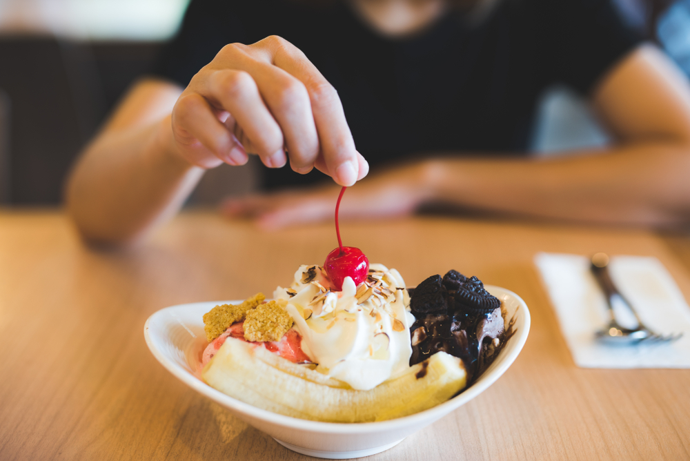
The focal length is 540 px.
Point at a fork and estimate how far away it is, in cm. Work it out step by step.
Pixel: (613, 325)
Endpoints: (591, 259), (645, 343)
Size in pixels = sqrt((645 - 591)**2 + (343 - 259)**2) = 100 px
Physical size ~ 6.8 cm
Distance = focal length * physical size / size in pixels = 540 * 6.8 / 100 = 36.7 cm
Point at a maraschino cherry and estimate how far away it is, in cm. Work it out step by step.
Pixel: (346, 259)
Endpoints: (341, 289), (343, 187)
Size in pixels = sqrt((343 - 341)**2 + (289 - 187)**2) = 102 px
Physical size ~ 5.4 cm
Distance = focal length * physical size / size in pixels = 540 * 5.4 / 102 = 28.6 cm
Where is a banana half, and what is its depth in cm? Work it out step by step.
Pixel: (326, 391)
Endpoints: (201, 375), (460, 389)
Size in pixels = sqrt((460 - 201)**2 + (389 - 375)**2) = 259 px
Physical size ~ 12.4 cm
Distance = focal length * physical size / size in pixels = 540 * 12.4 / 259 = 25.9 cm
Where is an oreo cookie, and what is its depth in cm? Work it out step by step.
Pixel: (469, 294)
Endpoints: (443, 278), (495, 309)
Size in pixels = sqrt((495 - 443)**2 + (309 - 278)**2) = 61 px
Physical size ~ 3.1 cm
Distance = focal length * physical size / size in pixels = 540 * 3.1 / 61 = 27.4 cm
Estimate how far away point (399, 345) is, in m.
0.27
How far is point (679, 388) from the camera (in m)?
0.33
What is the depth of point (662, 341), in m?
0.36
